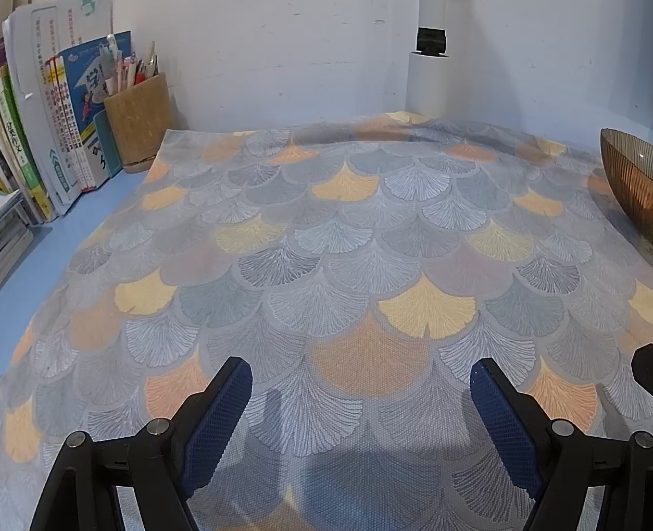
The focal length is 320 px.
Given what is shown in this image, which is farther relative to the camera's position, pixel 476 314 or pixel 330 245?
pixel 330 245

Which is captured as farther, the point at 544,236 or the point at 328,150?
the point at 328,150

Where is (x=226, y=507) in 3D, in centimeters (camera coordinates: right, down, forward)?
(-4.4, 9.8, 10.0)

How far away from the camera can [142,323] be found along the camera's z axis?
6.94 inches

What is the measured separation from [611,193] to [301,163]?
1.201 ft

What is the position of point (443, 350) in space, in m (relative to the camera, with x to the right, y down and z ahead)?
(0.059, 0.043, 0.152)

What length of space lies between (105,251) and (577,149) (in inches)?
22.25

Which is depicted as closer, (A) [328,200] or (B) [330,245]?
(B) [330,245]

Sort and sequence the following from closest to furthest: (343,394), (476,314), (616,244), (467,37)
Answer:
(343,394) < (476,314) < (616,244) < (467,37)

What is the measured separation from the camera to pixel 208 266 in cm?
21.2

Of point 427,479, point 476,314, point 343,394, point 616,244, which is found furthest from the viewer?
point 616,244

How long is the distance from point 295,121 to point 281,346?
0.351m

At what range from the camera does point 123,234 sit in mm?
257

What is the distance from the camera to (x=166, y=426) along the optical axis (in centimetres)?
7.1

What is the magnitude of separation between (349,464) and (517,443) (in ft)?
0.240

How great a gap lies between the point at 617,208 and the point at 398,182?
26.1 centimetres

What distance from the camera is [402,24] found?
30.8cm

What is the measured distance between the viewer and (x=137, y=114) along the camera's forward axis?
1.075 ft

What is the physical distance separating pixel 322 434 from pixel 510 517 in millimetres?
90

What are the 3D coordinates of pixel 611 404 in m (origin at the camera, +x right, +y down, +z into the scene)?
(0.151, 0.075, 0.108)

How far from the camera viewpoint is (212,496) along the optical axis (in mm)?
103

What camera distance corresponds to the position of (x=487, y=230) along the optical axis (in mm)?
224

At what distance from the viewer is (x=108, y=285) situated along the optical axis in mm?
205
